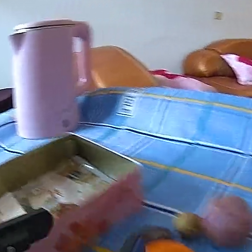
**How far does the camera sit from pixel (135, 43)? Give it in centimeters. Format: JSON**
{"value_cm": 240.7}

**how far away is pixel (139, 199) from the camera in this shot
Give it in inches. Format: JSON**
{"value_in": 10.6}

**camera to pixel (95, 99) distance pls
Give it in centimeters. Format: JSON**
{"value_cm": 57.1}

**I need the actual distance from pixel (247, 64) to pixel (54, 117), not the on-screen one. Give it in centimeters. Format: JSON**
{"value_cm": 209.7}

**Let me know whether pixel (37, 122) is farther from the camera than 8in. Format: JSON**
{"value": true}

